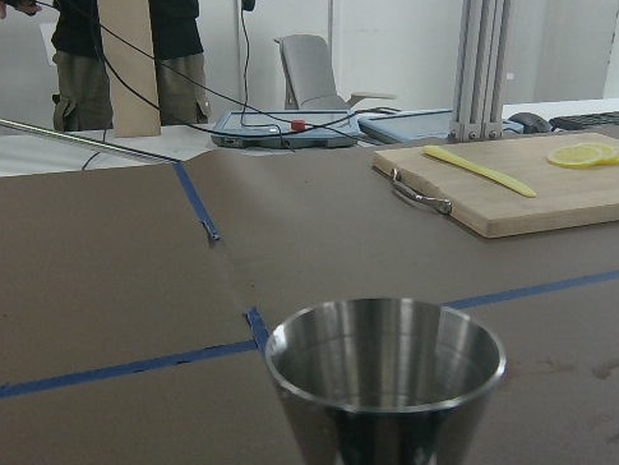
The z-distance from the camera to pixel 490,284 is 0.415 m.
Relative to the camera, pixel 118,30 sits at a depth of 1.179 m.
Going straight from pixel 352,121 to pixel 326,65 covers 1.268 m.
